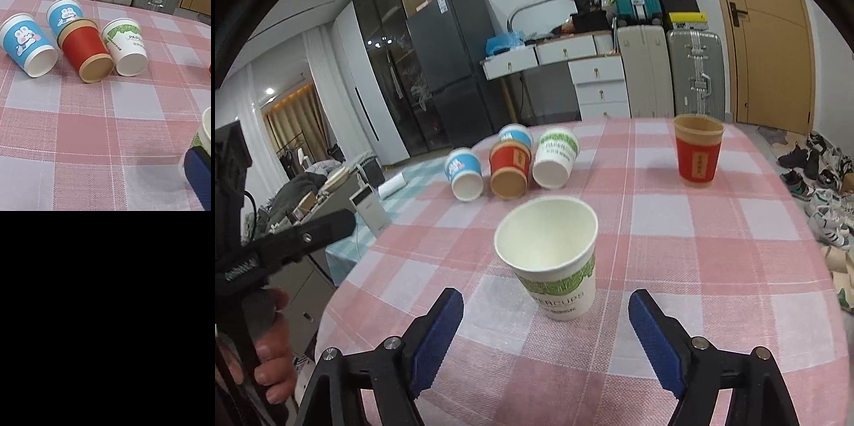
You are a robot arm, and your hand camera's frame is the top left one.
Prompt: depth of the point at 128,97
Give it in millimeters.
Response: 349mm

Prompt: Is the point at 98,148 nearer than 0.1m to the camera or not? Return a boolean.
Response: false

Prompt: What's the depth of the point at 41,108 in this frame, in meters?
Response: 0.299m

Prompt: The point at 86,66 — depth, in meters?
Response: 0.319m

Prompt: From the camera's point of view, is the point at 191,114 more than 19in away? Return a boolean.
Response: false

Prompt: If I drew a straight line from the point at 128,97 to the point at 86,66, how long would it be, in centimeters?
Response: 8.1cm

